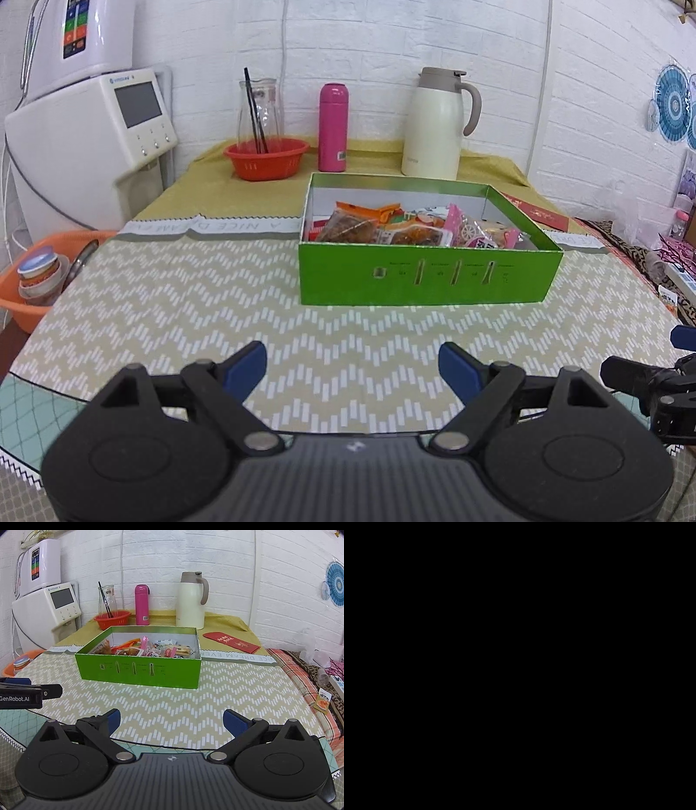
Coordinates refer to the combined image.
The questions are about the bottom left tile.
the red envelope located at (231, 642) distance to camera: 568 millimeters
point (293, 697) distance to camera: 296 millimeters
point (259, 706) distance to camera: 280 millimeters
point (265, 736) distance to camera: 75 millimeters
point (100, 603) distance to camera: 638 millimeters
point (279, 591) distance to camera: 632 millimeters
